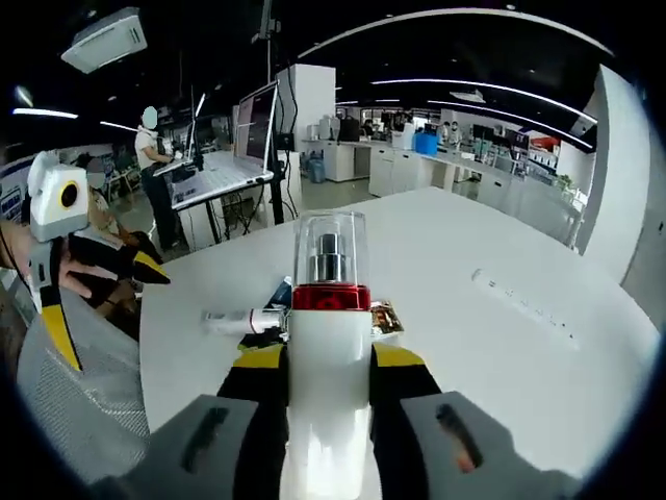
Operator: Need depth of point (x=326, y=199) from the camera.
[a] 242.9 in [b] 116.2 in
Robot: b
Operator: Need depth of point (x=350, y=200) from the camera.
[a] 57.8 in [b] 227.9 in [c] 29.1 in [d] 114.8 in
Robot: d
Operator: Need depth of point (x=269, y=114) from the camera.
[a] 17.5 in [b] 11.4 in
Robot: a
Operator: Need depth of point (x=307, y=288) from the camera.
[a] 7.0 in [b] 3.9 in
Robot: b
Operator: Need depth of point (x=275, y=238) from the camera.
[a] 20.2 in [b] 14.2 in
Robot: a
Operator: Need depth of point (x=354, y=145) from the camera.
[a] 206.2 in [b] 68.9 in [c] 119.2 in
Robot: c
